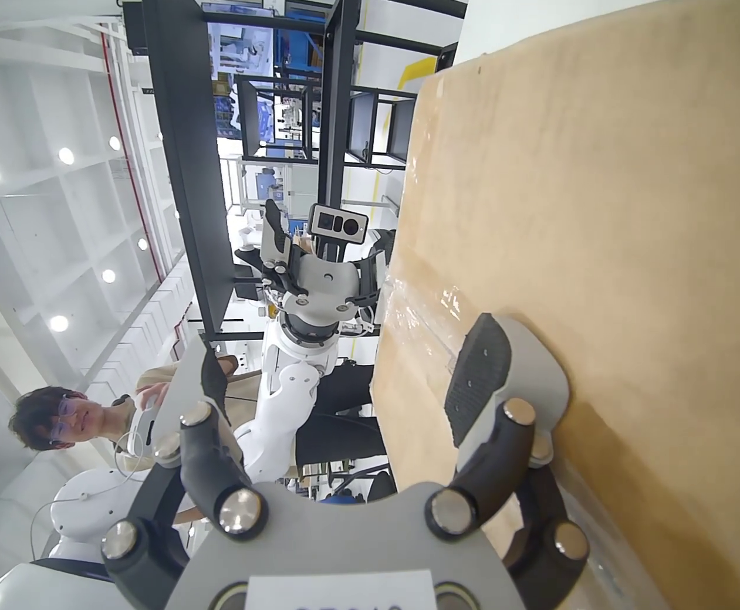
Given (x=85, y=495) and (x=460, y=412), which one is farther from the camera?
(x=85, y=495)

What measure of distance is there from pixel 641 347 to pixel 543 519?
0.046m

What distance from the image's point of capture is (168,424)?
74mm

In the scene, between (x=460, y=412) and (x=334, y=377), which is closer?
(x=460, y=412)

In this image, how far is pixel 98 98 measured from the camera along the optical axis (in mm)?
3270

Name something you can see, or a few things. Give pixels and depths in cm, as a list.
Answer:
- box (580, 202): 7.8 cm

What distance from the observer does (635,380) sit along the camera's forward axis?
6.4 centimetres

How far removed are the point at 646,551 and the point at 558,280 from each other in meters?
0.071

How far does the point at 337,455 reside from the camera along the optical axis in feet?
2.713

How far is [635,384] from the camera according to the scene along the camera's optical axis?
64 mm

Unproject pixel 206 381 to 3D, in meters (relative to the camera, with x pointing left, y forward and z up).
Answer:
(0.051, 0.088, -0.025)

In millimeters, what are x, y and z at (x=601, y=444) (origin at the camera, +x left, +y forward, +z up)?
(-61, 72, -37)

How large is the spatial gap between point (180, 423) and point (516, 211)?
0.126 m

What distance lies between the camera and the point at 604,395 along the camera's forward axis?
70mm

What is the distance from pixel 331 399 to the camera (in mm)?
875

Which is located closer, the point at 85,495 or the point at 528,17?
the point at 528,17

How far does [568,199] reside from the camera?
0.082m

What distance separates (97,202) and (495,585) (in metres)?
5.137
